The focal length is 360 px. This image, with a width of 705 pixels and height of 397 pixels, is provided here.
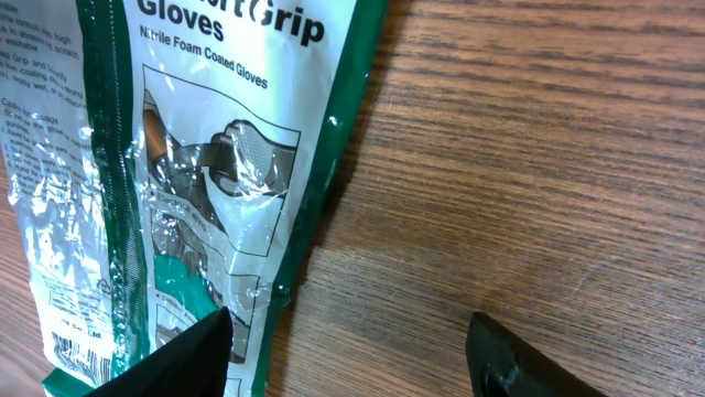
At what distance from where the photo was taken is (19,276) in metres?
0.216

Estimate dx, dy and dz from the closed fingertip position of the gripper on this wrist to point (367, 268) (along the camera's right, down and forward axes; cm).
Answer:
(0.6, -1.4, 1.1)

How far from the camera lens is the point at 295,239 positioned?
0.102 metres

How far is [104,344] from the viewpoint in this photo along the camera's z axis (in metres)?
0.165

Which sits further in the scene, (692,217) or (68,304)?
(68,304)

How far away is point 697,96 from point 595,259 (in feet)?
0.120

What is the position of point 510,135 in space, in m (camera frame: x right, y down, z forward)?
(0.035, -0.014, 0.077)

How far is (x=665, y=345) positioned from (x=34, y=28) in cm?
18.8

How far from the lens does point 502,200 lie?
8.3 cm

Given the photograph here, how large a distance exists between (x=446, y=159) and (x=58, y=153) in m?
0.132

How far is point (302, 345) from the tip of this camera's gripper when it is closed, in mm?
45

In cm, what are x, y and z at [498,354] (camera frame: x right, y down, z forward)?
(3.2, 3.3, 7.5)

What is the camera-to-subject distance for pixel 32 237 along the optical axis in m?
0.151

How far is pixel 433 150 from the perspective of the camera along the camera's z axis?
0.085 meters

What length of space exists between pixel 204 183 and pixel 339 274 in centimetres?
4.8

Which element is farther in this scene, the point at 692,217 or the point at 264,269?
the point at 264,269

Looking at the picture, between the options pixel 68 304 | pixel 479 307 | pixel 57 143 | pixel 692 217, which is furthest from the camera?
pixel 68 304

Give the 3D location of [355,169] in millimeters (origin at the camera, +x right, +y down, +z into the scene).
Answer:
(2, -8, 95)

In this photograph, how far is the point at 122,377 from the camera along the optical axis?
2.36 inches

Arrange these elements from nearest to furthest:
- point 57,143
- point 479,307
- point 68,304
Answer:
point 479,307 < point 57,143 < point 68,304

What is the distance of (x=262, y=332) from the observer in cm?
11.7

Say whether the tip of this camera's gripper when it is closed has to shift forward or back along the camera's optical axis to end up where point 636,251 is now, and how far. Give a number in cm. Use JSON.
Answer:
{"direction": "back", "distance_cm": 1.9}

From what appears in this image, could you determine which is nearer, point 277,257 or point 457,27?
point 457,27

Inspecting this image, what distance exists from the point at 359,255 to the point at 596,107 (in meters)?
0.067

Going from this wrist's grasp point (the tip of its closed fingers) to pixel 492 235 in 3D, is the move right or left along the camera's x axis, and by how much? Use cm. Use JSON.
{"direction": "right", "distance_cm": 3.5}

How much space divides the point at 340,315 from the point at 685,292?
0.087m

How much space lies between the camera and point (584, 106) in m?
0.070
